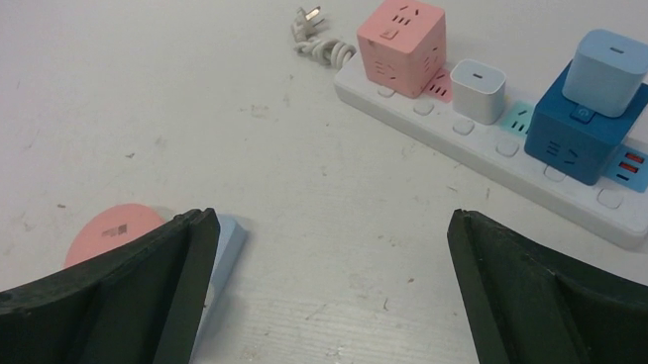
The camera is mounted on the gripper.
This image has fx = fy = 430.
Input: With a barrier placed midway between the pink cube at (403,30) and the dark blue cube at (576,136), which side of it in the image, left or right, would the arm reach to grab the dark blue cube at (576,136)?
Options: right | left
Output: right
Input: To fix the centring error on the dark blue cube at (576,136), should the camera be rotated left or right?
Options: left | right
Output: right
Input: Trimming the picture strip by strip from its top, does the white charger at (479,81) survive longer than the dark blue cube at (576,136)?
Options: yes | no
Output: no
